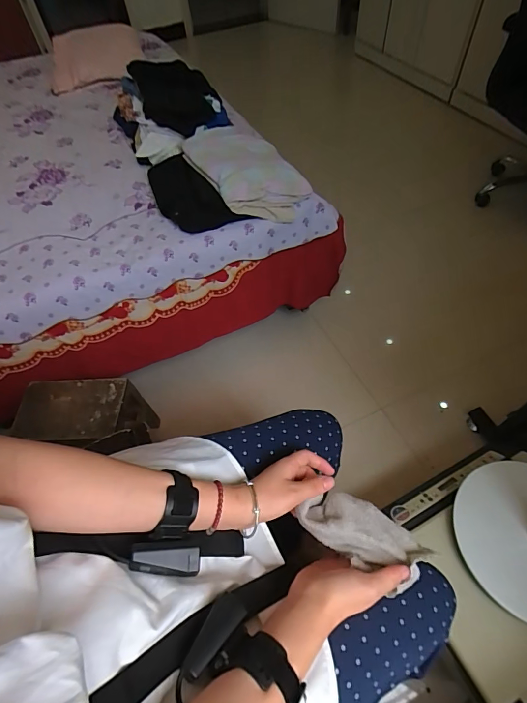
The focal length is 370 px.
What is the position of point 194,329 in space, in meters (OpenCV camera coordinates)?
(-0.217, -0.070, 1.168)

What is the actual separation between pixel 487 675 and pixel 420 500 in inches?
11.97

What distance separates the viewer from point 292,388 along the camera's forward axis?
133.7 cm

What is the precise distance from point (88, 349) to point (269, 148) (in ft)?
2.636

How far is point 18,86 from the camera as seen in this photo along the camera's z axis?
1.775m

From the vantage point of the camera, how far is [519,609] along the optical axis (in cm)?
69.2

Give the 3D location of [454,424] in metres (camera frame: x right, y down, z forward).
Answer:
(0.635, 0.243, 1.234)

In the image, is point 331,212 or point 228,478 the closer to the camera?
point 228,478

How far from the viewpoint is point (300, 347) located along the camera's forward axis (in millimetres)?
1381

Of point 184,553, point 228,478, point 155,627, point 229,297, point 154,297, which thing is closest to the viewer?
point 155,627

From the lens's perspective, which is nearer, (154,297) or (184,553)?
(184,553)

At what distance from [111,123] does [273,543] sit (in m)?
1.567

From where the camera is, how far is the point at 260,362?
1.383 meters

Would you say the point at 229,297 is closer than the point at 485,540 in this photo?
No

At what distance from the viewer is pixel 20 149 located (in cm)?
133.4

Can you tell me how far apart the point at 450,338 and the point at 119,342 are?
6.275 feet

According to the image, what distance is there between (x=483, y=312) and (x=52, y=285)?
2.091 metres

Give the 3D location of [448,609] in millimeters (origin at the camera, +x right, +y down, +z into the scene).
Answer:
(234, 326, 469)

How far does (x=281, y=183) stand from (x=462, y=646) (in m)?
1.084

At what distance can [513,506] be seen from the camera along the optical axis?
0.783 m

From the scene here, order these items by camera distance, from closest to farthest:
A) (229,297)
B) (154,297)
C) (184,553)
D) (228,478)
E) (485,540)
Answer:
(184,553) → (228,478) → (485,540) → (154,297) → (229,297)

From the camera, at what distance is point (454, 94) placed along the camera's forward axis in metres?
2.138

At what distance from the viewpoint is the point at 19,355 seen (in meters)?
0.967
